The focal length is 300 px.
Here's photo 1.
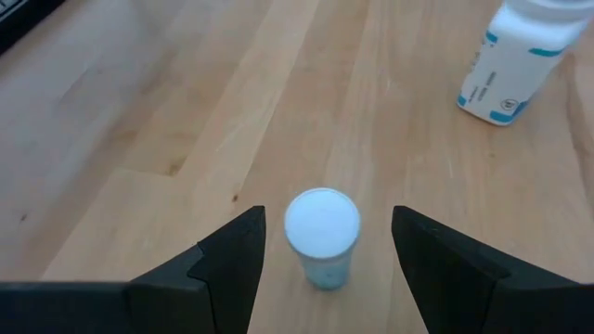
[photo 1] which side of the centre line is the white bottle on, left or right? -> Right
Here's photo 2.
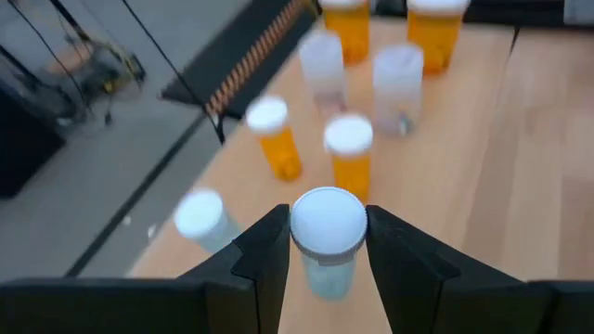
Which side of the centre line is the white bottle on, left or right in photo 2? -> Right
